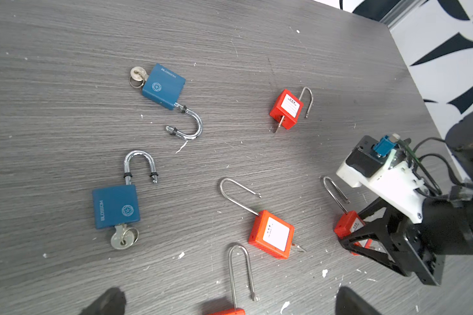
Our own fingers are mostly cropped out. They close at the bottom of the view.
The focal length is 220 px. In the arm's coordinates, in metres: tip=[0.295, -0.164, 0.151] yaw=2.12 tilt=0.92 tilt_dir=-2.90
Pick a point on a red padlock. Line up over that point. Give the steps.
Red padlock: pixel (351, 221)
Where the gripper would land: (171, 287)
Offset right in the image ≈ 0.243 m
Offset up in the image ≈ 0.075 m
Image right, in the arm's axes = (cos(yaw), sin(yaw)) = (cos(2.12), sin(2.12)) = (-0.522, 0.853)
Image up, in the arm's axes = (-sin(yaw), cos(yaw)) = (-0.853, -0.522)
Move = offset right × image right + offset up × image up = 0.243 × (-0.522, 0.853) + 0.075 × (-0.853, -0.522) = (-0.191, 0.168) m
Target = tip + move = (0.295, -0.164) + (-0.191, 0.168) = (0.104, 0.004) m
Length of the move = √((-0.191)² + 0.168²) = 0.254 m
Lined up already (within 0.02 m)? 0.254 ≥ 0.02, so no
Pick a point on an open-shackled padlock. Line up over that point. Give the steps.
Open-shackled padlock: pixel (116, 201)
Where the gripper would land: (171, 287)
Offset right in the image ≈ -0.060 m
Offset up in the image ≈ 0.071 m
Image right, in the arm's axes = (cos(yaw), sin(yaw)) = (cos(2.12), sin(2.12)) = (-0.522, 0.853)
Image up, in the arm's axes = (-sin(yaw), cos(yaw)) = (-0.853, -0.522)
Move = offset right × image right + offset up × image up = -0.060 × (-0.522, 0.853) + 0.071 × (-0.853, -0.522) = (-0.029, -0.088) m
Target = tip + move = (0.295, -0.164) + (-0.029, -0.088) = (0.266, -0.252) m
Length of the move = √((-0.029)² + (-0.088)²) = 0.093 m
Lined up already (within 0.02 m)? 0.093 ≥ 0.02, so no
